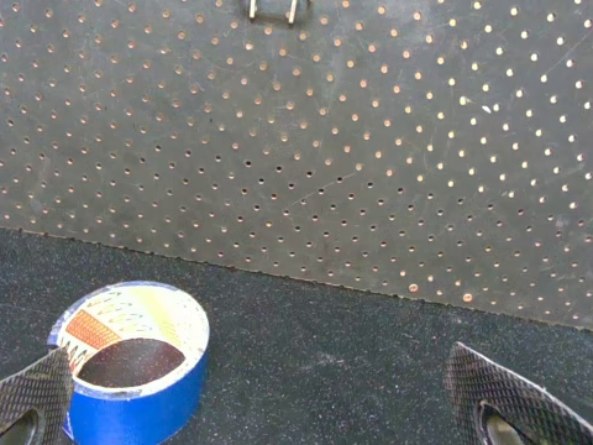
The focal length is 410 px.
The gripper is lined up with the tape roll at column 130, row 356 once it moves 0.093 m left and 0.139 m down.
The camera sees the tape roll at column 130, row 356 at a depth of 0.281 m.
